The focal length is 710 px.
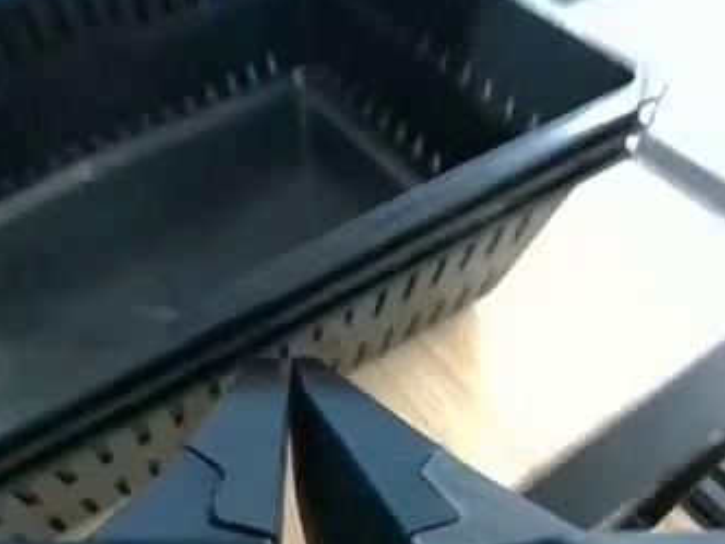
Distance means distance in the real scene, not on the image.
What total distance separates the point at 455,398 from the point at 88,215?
0.680ft

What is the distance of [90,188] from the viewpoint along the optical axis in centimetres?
37.5

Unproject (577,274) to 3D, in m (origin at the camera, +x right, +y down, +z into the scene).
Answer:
(0.102, 0.001, 0.370)

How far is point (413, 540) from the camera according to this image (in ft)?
0.20

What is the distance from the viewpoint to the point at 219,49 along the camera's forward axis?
387mm

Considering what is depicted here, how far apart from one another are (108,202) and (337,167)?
126mm

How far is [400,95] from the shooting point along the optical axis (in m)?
0.38

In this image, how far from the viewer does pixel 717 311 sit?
361 mm

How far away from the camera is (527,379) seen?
332 mm

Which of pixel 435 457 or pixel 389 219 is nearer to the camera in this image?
pixel 435 457

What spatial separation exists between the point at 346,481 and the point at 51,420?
0.12 metres

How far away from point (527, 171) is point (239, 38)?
0.699 feet

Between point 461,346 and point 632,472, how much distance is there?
188mm

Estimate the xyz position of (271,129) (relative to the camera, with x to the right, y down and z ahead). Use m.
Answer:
(-0.052, -0.081, 0.410)

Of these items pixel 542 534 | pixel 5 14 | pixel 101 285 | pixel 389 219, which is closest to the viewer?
pixel 542 534

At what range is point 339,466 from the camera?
0.08 m

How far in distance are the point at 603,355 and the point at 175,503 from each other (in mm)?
304

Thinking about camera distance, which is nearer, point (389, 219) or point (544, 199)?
point (389, 219)

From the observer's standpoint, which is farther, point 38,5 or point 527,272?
point 527,272

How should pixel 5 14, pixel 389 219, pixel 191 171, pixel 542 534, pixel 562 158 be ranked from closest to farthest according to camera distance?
1. pixel 542 534
2. pixel 389 219
3. pixel 562 158
4. pixel 5 14
5. pixel 191 171

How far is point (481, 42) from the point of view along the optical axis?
31.8 cm

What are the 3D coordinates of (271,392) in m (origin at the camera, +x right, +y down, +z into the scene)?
(-0.012, 0.015, 0.091)

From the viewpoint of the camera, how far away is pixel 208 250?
35.6 centimetres
